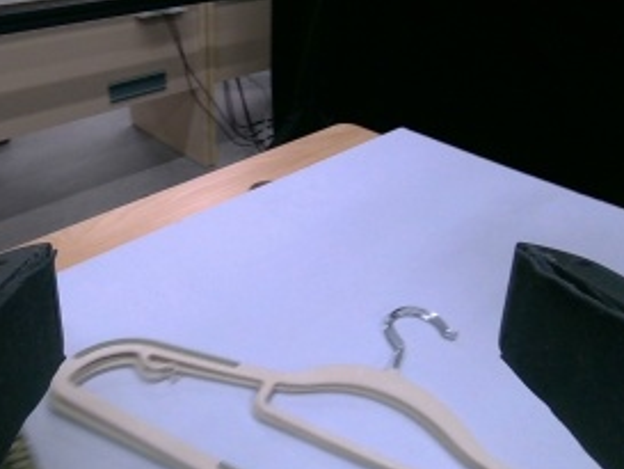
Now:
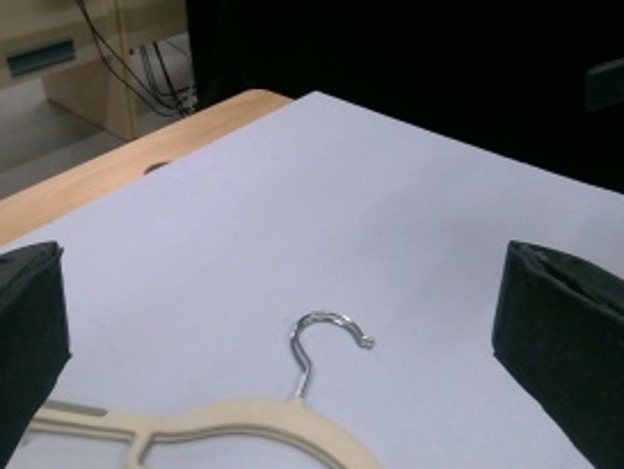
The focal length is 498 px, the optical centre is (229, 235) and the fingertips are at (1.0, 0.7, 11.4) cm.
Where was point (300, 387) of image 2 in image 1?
[393, 363]
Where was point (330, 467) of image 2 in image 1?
[421, 424]
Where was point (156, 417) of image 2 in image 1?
[279, 371]
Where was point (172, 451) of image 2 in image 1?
[290, 399]
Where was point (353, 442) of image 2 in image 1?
[440, 406]
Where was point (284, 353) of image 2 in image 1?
[379, 336]
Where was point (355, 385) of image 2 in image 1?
[441, 366]
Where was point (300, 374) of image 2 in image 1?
[393, 353]
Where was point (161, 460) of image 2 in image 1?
[282, 404]
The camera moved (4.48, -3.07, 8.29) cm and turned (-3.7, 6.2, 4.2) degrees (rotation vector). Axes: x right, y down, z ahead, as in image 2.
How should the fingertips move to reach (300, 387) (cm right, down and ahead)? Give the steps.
Same point in image 1: (393, 363)
Lens distortion: small
With the camera's turn undone = (393, 363) rotated by (3.7, -6.2, -4.2) degrees = (341, 316)
Shift in y = 316 - 387 = -71 px
Pixels from centre = 316 - 235 = 81 px
Depth = (focal length * move down - pixels from centre * move ahead) / shift = (498 * (-3.07) - 81 * 8.29) / (-71) = (-1528.86 - 671.49) / (-71) = -2200.35 / (-71) = 31.0 cm
Right of the camera = (x - centre x) * depth / focal length = (300 - 229) * 31.0 / 498 = 4.4 cm
Down from the camera = (y - centre y) * depth / focal length = (387 - 235) * 31.0 / 498 = 9.5 cm
Offset = (right, down, depth) - fingertips = (4.4, 9.5, 31.0) - (1.0, 0.7, 11.4) = (3.4, 8.8, 19.6) cm
Between the fingers? no
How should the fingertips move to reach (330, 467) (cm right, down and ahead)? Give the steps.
Same point in image 1: (421, 424)
Lens distortion: small
With the camera's turn undone = (421, 424) rotated by (3.7, -6.2, -4.2) degrees = (369, 370)
Shift in y = 370 - 467 = -97 px
Pixels from centre = 370 - 235 = 135 px
Depth = (focal length * move down - pixels from centre * move ahead) / shift = (498 * (-3.07) - 135 * 8.29) / (-97) = (-1528.86 - 1119.15) / (-97) = -2648.01 / (-97) = 27.3 cm
Right of the camera = (x - centre x) * depth / focal length = (330 - 229) * 27.3 / 498 = 5.5 cm
Down from the camera = (y - centre y) * depth / focal length = (467 - 235) * 27.3 / 498 = 12.7 cm
Offset = (right, down, depth) - fingertips = (5.5, 12.7, 27.3) - (1.0, 0.7, 11.4) = (4.5, 12.0, 15.9) cm
Between the fingers? no
